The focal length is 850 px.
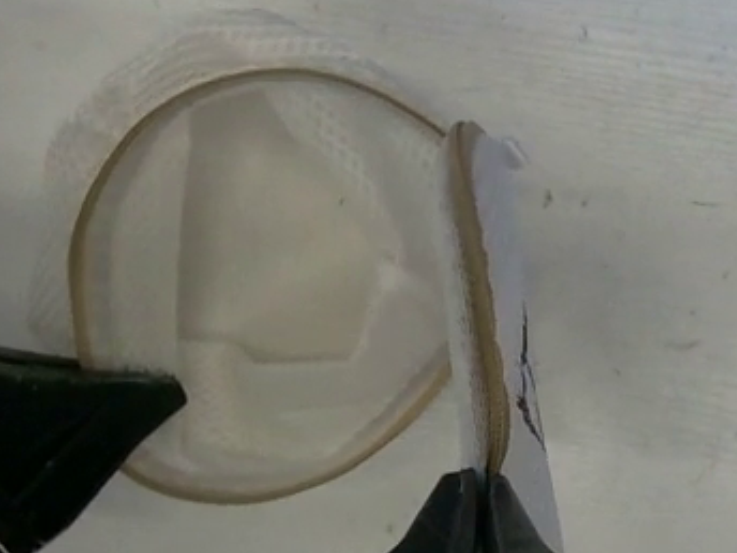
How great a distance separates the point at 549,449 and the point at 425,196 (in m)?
0.12

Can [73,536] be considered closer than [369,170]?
No

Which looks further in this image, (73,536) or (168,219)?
(73,536)

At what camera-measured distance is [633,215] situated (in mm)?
335

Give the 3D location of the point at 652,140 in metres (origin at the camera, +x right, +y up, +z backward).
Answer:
(0.113, 0.054, -0.330)

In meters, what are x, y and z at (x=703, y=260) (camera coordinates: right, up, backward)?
(0.136, 0.007, -0.331)

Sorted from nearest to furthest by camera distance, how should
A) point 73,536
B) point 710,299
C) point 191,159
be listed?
point 710,299, point 191,159, point 73,536

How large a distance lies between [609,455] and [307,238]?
0.16m

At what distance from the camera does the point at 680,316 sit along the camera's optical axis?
33.5cm

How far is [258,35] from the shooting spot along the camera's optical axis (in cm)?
36.1

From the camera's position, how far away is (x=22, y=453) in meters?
0.29

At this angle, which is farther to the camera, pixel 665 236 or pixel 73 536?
pixel 73 536

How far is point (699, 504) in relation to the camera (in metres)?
0.34

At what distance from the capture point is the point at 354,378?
0.35m

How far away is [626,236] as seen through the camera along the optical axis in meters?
0.34

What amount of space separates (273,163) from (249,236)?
3.1 cm

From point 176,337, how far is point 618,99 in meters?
0.20

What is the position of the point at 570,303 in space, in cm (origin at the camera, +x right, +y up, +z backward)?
(8.4, -1.1, -34.5)

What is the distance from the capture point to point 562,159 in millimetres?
339

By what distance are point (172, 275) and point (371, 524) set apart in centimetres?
13.8

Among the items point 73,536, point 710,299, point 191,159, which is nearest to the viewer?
point 710,299

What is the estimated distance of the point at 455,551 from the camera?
9.9 centimetres

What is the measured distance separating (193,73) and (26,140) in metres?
0.08
